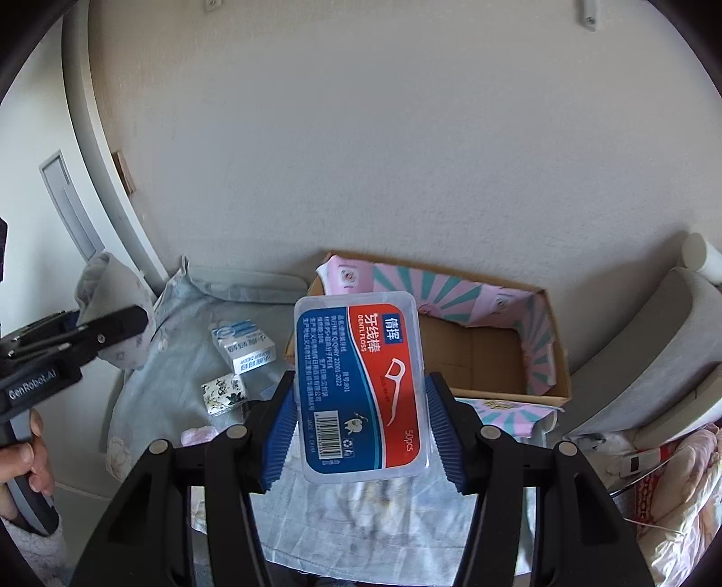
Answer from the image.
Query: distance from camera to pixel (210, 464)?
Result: About 57 mm
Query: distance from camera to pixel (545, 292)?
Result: About 369 mm
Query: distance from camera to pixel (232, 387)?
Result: About 331 mm
